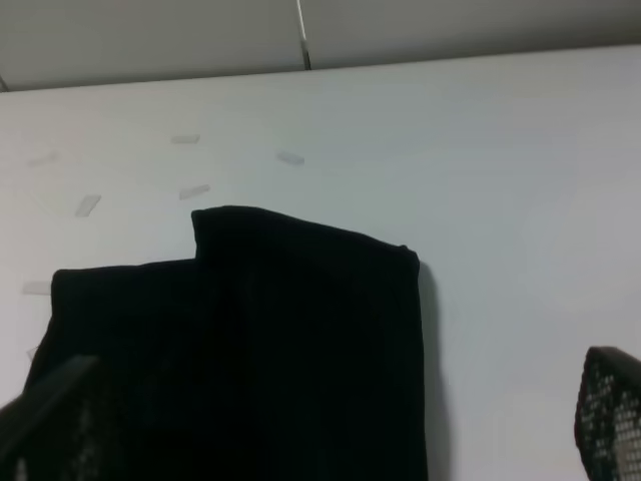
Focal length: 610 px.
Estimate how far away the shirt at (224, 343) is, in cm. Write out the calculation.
True size ~ 29.7 cm
Edges: (42, 343), (422, 343)
Size in pixels = 422 - 42 = 380 px
Depth = focal length * true size / size in pixels = 610 * 29.7 / 380 = 47.7 cm
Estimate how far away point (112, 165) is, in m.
0.675
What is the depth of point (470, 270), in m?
0.516
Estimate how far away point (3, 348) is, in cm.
52.4
